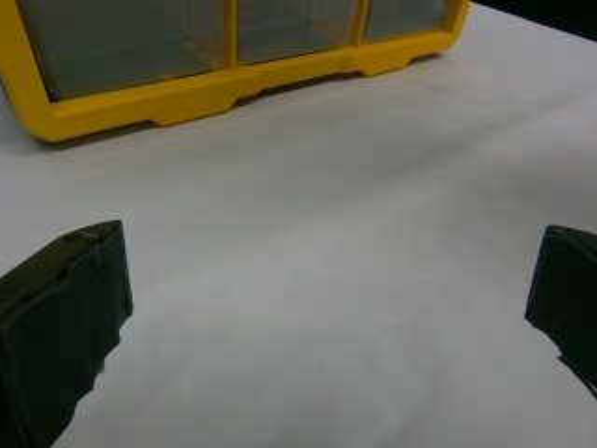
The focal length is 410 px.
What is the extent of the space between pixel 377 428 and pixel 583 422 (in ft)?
0.253

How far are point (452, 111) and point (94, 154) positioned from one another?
0.268 meters

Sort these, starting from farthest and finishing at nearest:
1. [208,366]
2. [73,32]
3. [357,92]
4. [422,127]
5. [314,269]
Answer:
[357,92] → [422,127] → [73,32] → [314,269] → [208,366]

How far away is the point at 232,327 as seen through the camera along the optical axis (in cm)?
16.2

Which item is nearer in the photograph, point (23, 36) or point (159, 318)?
point (159, 318)

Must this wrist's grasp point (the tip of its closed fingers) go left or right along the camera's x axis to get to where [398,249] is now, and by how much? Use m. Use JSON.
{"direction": "right", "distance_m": 0.042}

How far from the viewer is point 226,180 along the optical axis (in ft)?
0.763

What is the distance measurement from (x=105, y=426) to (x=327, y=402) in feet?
0.247

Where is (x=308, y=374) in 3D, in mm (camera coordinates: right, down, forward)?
(4, 56, 151)

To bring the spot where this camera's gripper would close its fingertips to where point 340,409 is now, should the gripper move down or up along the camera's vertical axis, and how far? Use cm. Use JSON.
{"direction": "down", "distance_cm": 5.9}

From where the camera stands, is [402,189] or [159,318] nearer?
[159,318]

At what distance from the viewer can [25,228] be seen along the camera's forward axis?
18.9 centimetres

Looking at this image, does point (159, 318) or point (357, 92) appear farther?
point (357, 92)

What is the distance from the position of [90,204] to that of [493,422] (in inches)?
8.05

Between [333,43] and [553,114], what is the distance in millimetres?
195

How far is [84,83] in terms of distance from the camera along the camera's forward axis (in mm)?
231

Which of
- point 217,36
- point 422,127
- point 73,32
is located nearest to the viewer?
point 73,32

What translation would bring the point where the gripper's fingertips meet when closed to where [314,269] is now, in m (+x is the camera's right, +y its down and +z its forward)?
(-0.001, 0.015, 0.077)

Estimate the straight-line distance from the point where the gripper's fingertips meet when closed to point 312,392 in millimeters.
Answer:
64

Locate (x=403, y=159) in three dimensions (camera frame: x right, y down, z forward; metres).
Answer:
(0.069, -0.042, 0.267)

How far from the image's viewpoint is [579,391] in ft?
0.519

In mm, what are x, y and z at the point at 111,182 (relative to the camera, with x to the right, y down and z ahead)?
(-104, -23, 221)

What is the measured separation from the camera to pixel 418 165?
0.264 m

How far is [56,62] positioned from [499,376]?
264mm

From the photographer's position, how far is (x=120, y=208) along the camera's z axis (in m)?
0.206

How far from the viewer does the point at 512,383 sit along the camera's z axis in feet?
0.516

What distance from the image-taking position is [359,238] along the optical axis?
0.208 m
